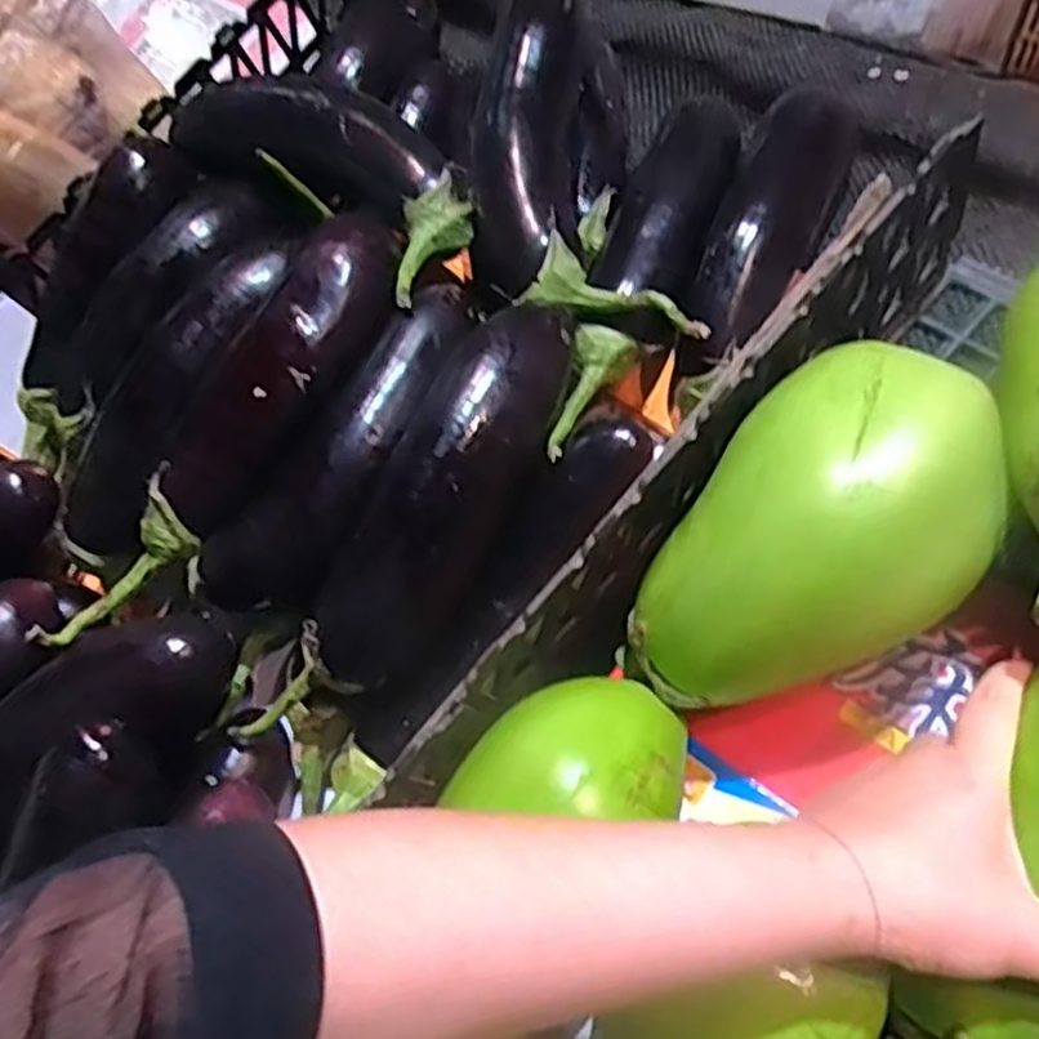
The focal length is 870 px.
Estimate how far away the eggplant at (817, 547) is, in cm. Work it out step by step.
Edges: (919, 351), (686, 710)
Physical span ≈ 19.8 cm
Span in pixels = √((919 - 686)² + (710 - 351)²) = 428 px
Depth = focal length × physical span / span in pixels = 870 × 19.8 / 428 = 40.2 cm
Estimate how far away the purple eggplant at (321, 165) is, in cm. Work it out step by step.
Edges: (215, 84), (454, 256)
Physical span ≈ 18.6 cm
Span in pixels = √((454 - 215)² + (256 - 84)²) = 294 px
Depth = focal length × physical span / span in pixels = 870 × 18.6 / 294 = 55.0 cm
